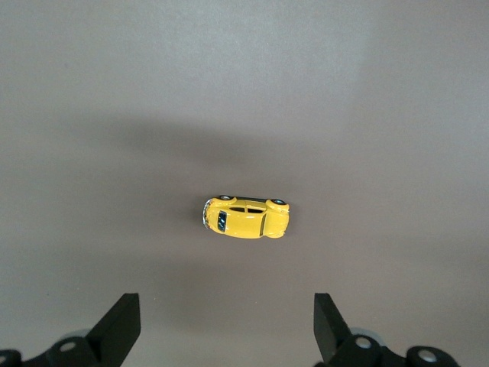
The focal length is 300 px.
Q: Determine if the end effector, advanced 80mm along its pointing direction, would still be short of the yellow car.
A: No
B: Yes
A: B: Yes
Q: Say whether I should move up or down, in my camera's view, to point at the yellow car.
A: up
B: down
A: A: up
